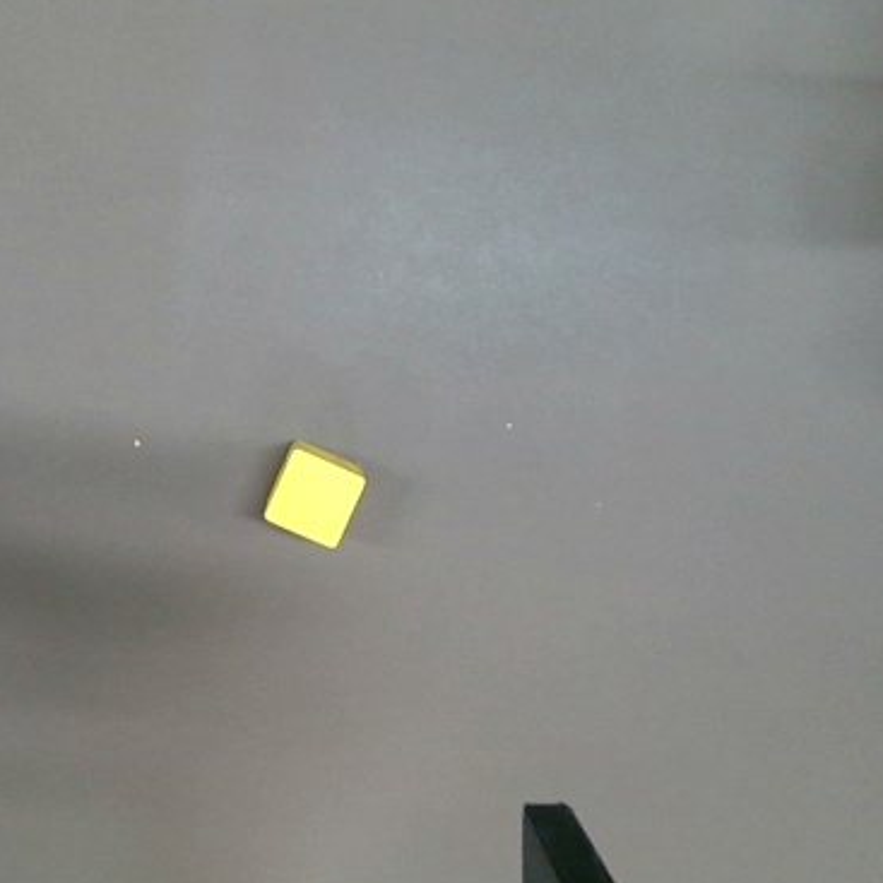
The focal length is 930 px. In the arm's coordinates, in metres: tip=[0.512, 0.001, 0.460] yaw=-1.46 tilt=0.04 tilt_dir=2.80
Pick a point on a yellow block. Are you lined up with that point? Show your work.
Yellow block: pixel (318, 487)
Where the gripper would land: (300, 478)
Gap right in the image ≈ 0.010 m
Gap up in the image ≈ -0.005 m
Image right, in the arm's axes = (cos(yaw), sin(yaw)) = (cos(-1.46), sin(-1.46)) = (0.111, -0.994)
Image up, in the arm's axes = (-sin(yaw), cos(yaw)) = (0.994, 0.111)
Move = gap right * image right + gap up * image up = 0.010 * (0.111, -0.994) + (-0.005) * (0.994, 0.111) = (-0.004, -0.010) m
Target = tip + move = (0.512, 0.001) + (-0.004, -0.010) = (0.508, -0.009) m
Length of the move = sqrt((-0.004)^2 + (-0.010)^2) = 0.011 m
Lined up (within 0.02 m)? 0.011 < 0.02, so yes
